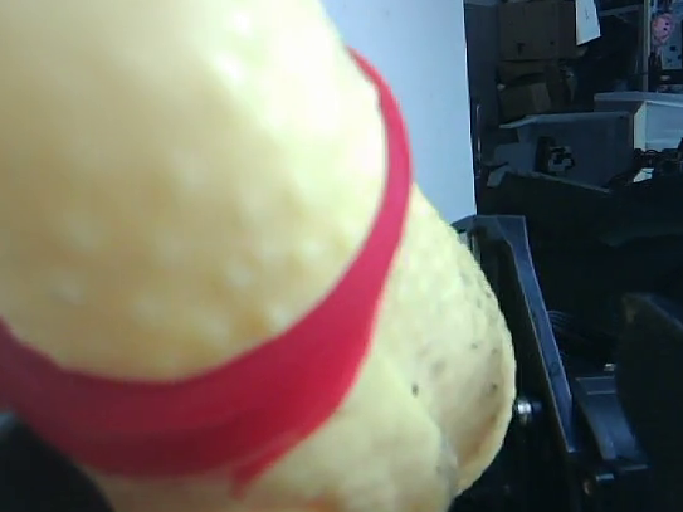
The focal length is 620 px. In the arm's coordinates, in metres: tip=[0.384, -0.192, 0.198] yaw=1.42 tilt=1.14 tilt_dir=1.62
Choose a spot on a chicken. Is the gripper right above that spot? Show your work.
Chicken: pixel (172, 364)
Where the gripper would land: left of the image
Offset right in the image ≈ -0.054 m (measured in the arm's xy plane; from this camera angle, the point appears right of the landing spot)
Offset up in the image ≈ 0.022 m
Image right, in the arm's axes = (cos(yaw), sin(yaw)) = (cos(1.42), sin(1.42)) = (0.150, 0.989)
Image up, in the arm's axes = (-sin(yaw), cos(yaw)) = (-0.989, 0.150)
Move = offset right × image right + offset up × image up = -0.054 × (0.150, 0.989) + 0.022 × (-0.989, 0.150) = (-0.030, -0.050) m
New position = tip + move = (0.384, -0.192) + (-0.030, -0.050) = (0.354, -0.242) m
Length of the move = √((-0.030)² + (-0.050)²) = 0.058 m
Lined up (within 0.02 m)? 0.058 ≥ 0.02, so no
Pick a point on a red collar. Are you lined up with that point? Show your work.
Red collar: pixel (83, 418)
Where the gripper would land: left of the image
Offset right in the image ≈ -0.057 m (measured in the arm's xy plane; from this camera angle, the point appears right of the landing spot)
Offset up in the image ≈ 0.016 m
Image right, in the arm's axes = (cos(yaw), sin(yaw)) = (cos(1.42), sin(1.42)) = (0.150, 0.989)
Image up, in the arm's axes = (-sin(yaw), cos(yaw)) = (-0.989, 0.150)
Move = offset right × image right + offset up × image up = -0.057 × (0.150, 0.989) + 0.016 × (-0.989, 0.150) = (-0.024, -0.054) m
New position = tip + move = (0.384, -0.192) + (-0.024, -0.054) = (0.360, -0.246) m
Length of the move = √((-0.024)² + (-0.054)²) = 0.059 m
Lined up (within 0.02 m)? 0.059 ≥ 0.02, so no
